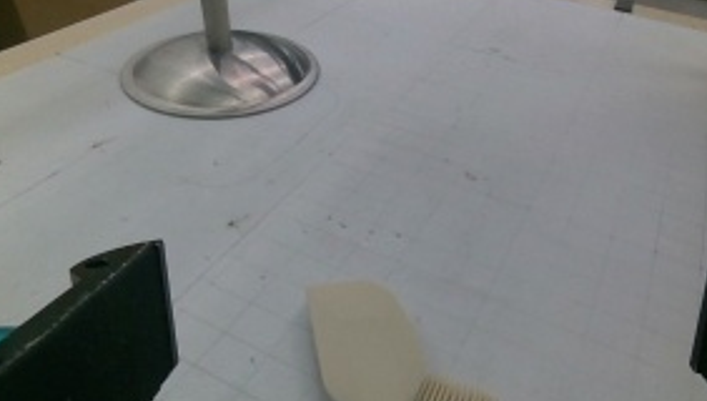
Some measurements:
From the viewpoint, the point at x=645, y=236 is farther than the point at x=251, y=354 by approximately 0.069 m.
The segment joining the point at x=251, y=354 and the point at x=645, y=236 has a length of 0.223 m.
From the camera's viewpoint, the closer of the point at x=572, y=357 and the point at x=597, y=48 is the point at x=572, y=357.
